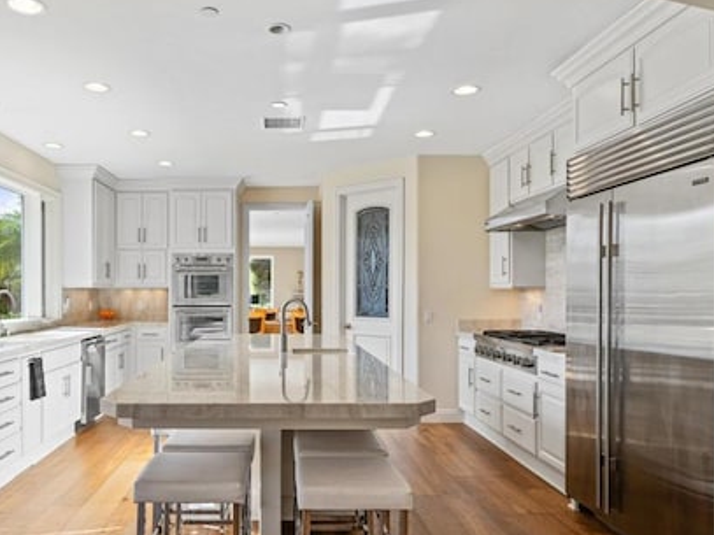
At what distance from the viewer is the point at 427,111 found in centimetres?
473

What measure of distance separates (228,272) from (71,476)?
128 inches

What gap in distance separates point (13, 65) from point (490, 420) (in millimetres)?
4228

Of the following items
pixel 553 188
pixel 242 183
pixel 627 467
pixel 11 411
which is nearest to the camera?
pixel 627 467

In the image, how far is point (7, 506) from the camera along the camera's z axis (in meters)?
3.38

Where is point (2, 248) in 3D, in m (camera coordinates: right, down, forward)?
(-3.13, -0.18, 5.31)

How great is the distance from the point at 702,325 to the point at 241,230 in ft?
17.8

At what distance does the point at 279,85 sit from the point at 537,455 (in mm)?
2925

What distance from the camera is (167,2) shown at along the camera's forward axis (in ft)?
9.34

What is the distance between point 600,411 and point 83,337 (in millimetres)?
4061

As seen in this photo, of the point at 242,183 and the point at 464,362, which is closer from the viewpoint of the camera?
the point at 464,362

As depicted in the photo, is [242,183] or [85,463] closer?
[85,463]

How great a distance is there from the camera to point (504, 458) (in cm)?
488

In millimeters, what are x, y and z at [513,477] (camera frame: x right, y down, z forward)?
(1040, 1426, 4377)

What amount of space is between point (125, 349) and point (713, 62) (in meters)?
5.60

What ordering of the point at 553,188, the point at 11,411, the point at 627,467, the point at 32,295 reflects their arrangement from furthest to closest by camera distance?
the point at 32,295 → the point at 553,188 → the point at 11,411 → the point at 627,467

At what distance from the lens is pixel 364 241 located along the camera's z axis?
6.68 metres

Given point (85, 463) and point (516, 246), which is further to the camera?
point (516, 246)

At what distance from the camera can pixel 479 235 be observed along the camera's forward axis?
6.22 m

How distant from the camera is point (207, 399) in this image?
1.89 metres

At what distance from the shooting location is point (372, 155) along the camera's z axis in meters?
6.15

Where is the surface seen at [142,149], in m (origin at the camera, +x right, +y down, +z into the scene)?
(-1.94, -1.06, 5.66)

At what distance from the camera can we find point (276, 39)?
3.29m
